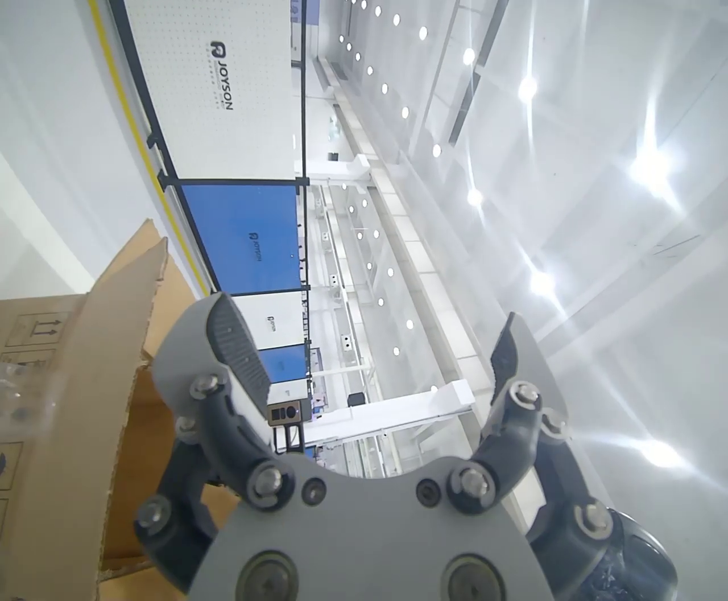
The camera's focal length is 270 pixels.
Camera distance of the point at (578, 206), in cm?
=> Depth: 374.4 centimeters.
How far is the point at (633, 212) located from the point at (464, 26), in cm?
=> Estimated: 458.5 centimeters.
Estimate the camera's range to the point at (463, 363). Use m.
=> About 5.413 meters.
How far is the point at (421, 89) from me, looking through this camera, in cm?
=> Around 600.2 centimeters.
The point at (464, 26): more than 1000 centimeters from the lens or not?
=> No.
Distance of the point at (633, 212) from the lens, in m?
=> Around 3.183 meters.
